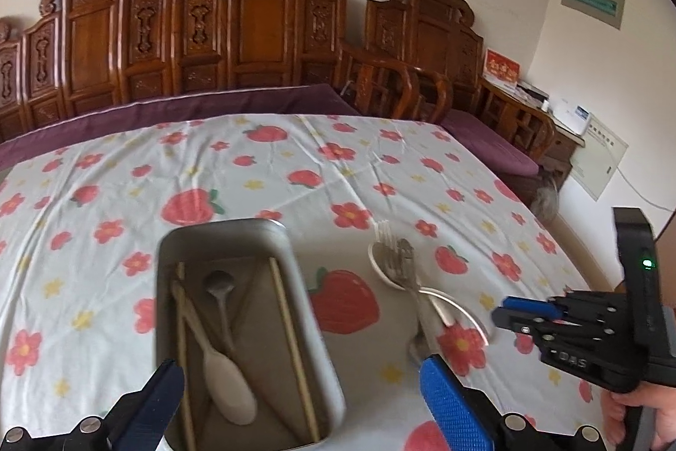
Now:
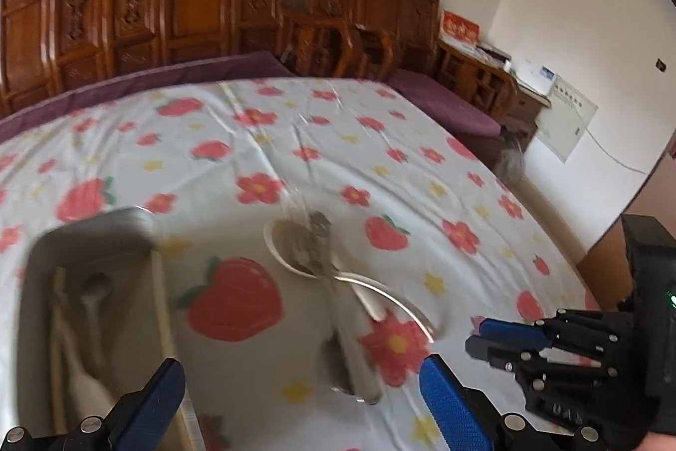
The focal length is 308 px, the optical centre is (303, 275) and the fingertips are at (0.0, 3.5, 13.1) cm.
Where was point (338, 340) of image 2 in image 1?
[424, 337]
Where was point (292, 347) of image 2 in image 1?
[388, 340]
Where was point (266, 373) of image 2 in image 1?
[369, 359]
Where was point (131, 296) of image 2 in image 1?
[252, 293]
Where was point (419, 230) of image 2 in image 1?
[475, 259]
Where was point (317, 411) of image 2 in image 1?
[407, 389]
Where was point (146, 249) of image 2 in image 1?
[266, 256]
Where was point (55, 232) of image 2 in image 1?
[180, 231]
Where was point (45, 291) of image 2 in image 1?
[167, 281]
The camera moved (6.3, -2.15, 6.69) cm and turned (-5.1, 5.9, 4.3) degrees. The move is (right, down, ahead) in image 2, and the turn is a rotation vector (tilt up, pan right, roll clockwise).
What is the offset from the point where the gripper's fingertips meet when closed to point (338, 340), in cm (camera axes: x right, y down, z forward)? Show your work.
In image 1: (424, 337)
Lens distortion: too large to triangulate
Estimated depth: about 23.3 cm
Right of the camera: about 2.8 cm
Down from the camera: about 5.1 cm
Offset = (right, down, depth) - fingertips = (2.8, 5.1, 23.3) - (0.0, 3.5, 13.1) = (2.8, 1.6, 10.2) cm
Is that point where the fingertips would close? no
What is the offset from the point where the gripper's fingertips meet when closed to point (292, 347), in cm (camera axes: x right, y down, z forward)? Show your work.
In image 1: (388, 340)
Lens distortion: too large to triangulate
Estimated depth: about 22.6 cm
Right of the camera = (x - centre x) * depth / focal length = (292 - 303) * 22.6 / 308 = -0.8 cm
Down from the camera = (y - centre y) * depth / focal length = (347 - 275) * 22.6 / 308 = 5.3 cm
Offset = (right, down, depth) - fingertips = (-0.8, 5.3, 22.6) - (0.0, 3.5, 13.1) = (-0.8, 1.8, 9.5) cm
Is that point where the fingertips would close? no
